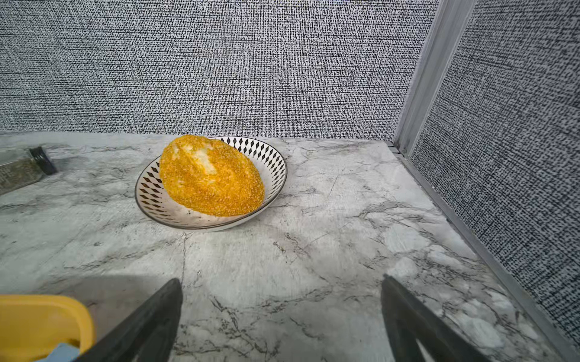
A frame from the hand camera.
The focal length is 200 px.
To line the gripper up with the yellow tray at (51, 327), it should move 147 millimeters left and 50 millimeters down.
In the pointing direction, the distance still to close between the jaws and the yellow tray is 11 millimeters.
